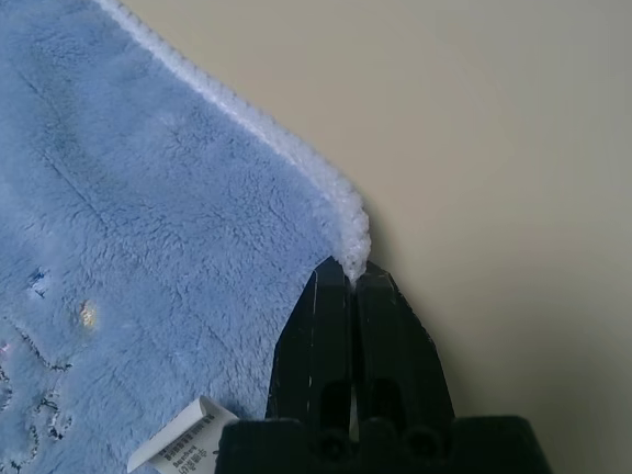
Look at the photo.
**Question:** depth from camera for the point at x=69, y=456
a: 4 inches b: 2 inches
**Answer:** a: 4 inches

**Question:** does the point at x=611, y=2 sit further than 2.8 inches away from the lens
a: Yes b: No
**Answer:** a: Yes

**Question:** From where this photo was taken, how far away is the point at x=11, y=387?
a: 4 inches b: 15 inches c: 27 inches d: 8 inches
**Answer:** a: 4 inches

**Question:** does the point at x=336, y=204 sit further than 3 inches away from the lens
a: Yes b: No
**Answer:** a: Yes

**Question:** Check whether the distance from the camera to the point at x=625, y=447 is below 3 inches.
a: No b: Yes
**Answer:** a: No

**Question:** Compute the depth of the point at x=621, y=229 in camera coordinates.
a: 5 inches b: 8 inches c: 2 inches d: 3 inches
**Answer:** a: 5 inches

